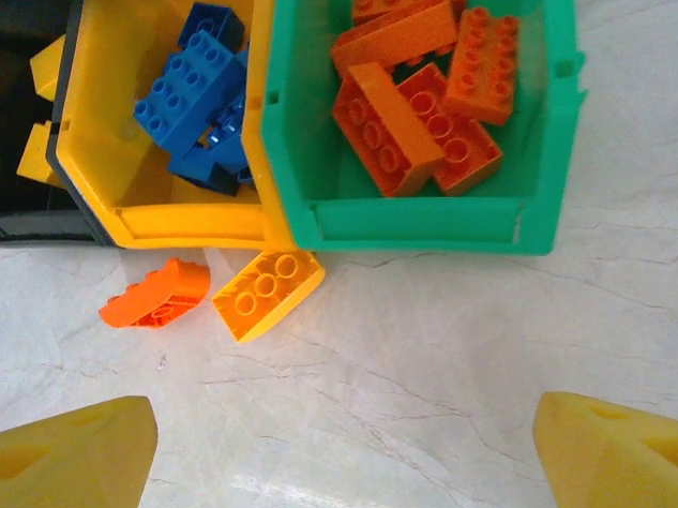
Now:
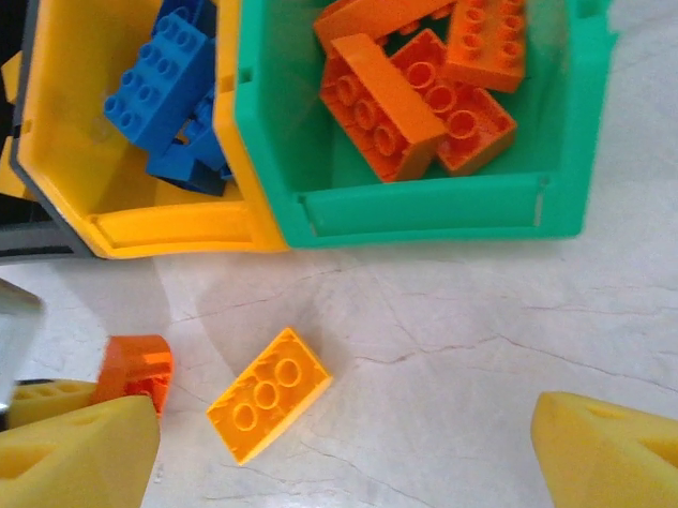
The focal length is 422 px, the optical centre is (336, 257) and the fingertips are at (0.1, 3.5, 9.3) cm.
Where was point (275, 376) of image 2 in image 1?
[275, 270]
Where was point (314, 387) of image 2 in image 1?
[308, 277]
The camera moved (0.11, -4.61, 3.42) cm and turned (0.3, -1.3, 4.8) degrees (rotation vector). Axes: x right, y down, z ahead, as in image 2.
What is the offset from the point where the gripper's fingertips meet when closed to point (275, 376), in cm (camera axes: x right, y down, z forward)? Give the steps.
Match in image 1: (275, 270)
Lens distortion: small
Corrected for the turn = (275, 270) rotated by (-0.3, 1.3, -4.8) degrees = (286, 277)
Parallax in y = 277 - 376 = -99 px
Pixels from centre = 277 - 257 = 20 px
Depth = (focal length * move down - pixels from centre * move ahead) / parallax = (422 * (-4.61) - 20 * 3.42) / (-99) = (-1945.42 - 68.4) / (-99) = -2013.82 / (-99) = 20.3 cm
Right of the camera = (x - centre x) * depth / focal length = (275 - 336) * 20.3 / 422 = -2.9 cm
Down from the camera = (y - centre y) * depth / focal length = (376 - 257) * 20.3 / 422 = 5.7 cm
From the fingertips = (right, down, depth) - fingertips = (-2.9, 5.7, 20.3) - (0.1, 3.5, 9.3) = (-3.0, 2.2, 11.0) cm
Between the fingers? no
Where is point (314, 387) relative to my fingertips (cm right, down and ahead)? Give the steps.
Match in image 1: (308, 277)
Lens distortion: small
Corrected for the turn = (308, 277) rotated by (-0.3, 1.3, -4.8) degrees = (319, 281)
Parallax in y = 281 - 387 = -106 px
Pixels from centre = 281 - 257 = 24 px
Depth = (focal length * move down - pixels from centre * move ahead) / parallax = (422 * (-4.61) - 24 * 3.42) / (-106) = (-1945.42 - 82.08) / (-106) = -2027.5 / (-106) = 19.1 cm
Right of the camera = (x - centre x) * depth / focal length = (314 - 336) * 19.1 / 422 = -1.0 cm
Down from the camera = (y - centre y) * depth / focal length = (387 - 257) * 19.1 / 422 = 5.9 cm
From the fingertips = (right, down, depth) - fingertips = (-1.0, 5.9, 19.1) - (0.1, 3.5, 9.3) = (-1.1, 2.4, 9.8) cm
Between the fingers? no
